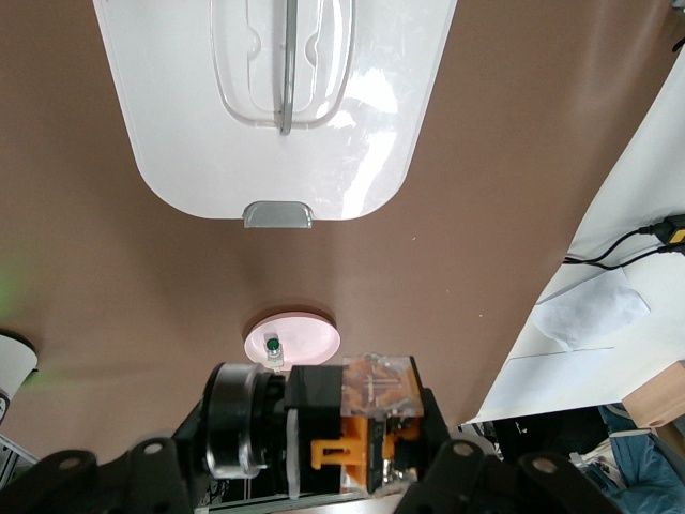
the orange switch near [340, 452] z-depth (cm)	11.6
farther from camera (the surface at [44, 277] vs the surface at [409, 106])	surface at [44, 277]
more distant: the surface at [620, 104] or the surface at [248, 111]	surface at [620, 104]
larger camera distance the surface at [432, 496] or the surface at [91, 80]	surface at [91, 80]
depth of the surface at [652, 59] (cm)	49.5
d(the surface at [620, 104], the surface at [248, 111]) (cm)	49.0
